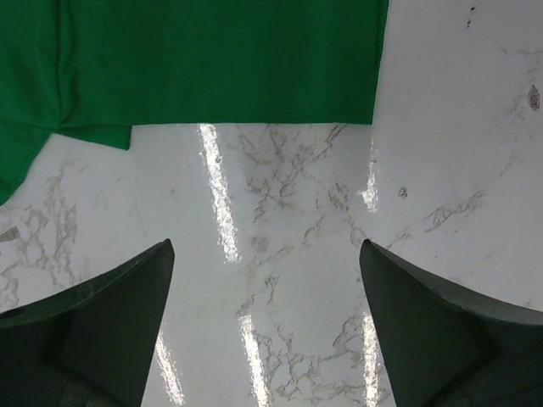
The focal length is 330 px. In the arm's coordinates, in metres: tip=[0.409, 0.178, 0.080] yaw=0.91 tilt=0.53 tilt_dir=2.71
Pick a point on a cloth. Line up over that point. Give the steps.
Cloth: at (97, 67)
Where the gripper would land: (280, 200)
Offset right in the image: about -0.104 m
Offset up in the image: about 0.080 m
Image right, in the arm's axes = (cos(yaw), sin(yaw)) = (cos(0.91), sin(0.91)) = (0.614, 0.790)
Image up, in the arm's axes = (-sin(yaw), cos(yaw)) = (-0.790, 0.614)
Move = offset right * image right + offset up * image up = -0.104 * (0.614, 0.790) + 0.080 * (-0.790, 0.614) = (-0.127, -0.033) m
Target = tip + move = (0.409, 0.178) + (-0.127, -0.033) = (0.282, 0.145) m
Distance to move = sqrt((-0.127)^2 + (-0.033)^2) = 0.131 m
Lined up to begin with (within 0.02 m)? 0.131 >= 0.02, so no
